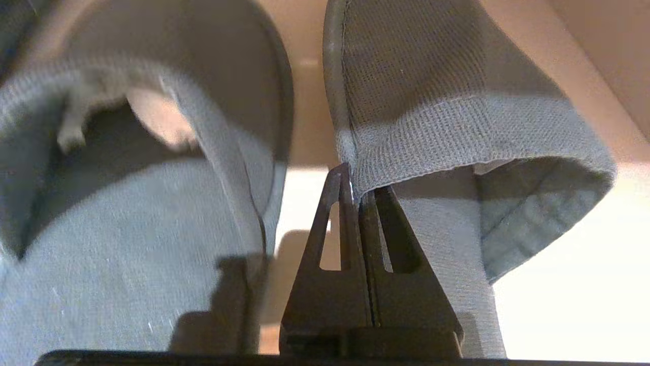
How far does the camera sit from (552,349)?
23.2 cm

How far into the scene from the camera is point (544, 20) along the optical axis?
1.097ft

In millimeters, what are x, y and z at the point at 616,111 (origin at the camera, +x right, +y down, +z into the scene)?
(249, -65, 279)

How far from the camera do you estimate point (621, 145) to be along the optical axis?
0.848ft

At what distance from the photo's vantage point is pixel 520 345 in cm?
23.0

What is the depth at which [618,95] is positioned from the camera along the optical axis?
0.951 ft

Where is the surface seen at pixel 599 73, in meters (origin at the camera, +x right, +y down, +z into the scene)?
(0.256, -0.106, 0.305)

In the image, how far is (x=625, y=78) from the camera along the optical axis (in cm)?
28.8

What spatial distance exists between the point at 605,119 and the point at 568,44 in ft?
0.320

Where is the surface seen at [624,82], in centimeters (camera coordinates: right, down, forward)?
(26.3, -9.3, 28.8)

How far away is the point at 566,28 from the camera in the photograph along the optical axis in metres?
0.331

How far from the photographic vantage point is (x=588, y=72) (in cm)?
30.5

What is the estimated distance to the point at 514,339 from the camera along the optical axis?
0.738ft
